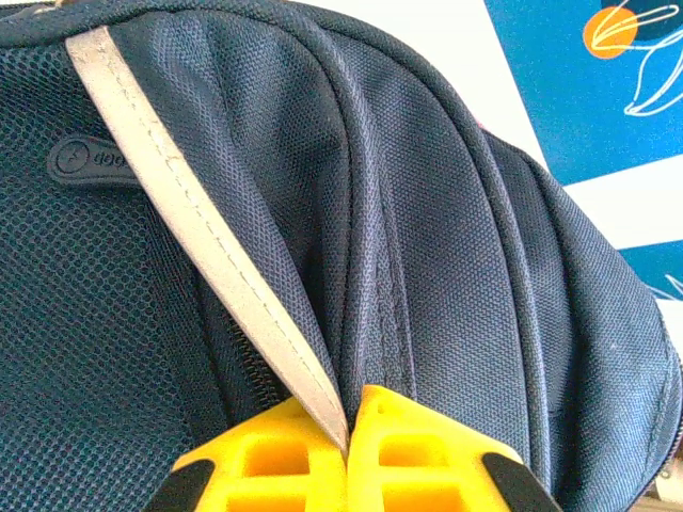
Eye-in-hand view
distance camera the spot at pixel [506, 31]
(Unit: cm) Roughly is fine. I'd say 62 cm.
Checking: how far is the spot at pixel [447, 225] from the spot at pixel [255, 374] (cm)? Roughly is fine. It's about 6 cm.
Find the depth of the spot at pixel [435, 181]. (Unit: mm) It's roughly 111 mm from the lens.
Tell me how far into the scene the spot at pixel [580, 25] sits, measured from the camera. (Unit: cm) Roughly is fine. Around 56 cm.
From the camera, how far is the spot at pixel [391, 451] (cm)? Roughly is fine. Depth: 7 cm.
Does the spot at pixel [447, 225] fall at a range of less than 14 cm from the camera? yes
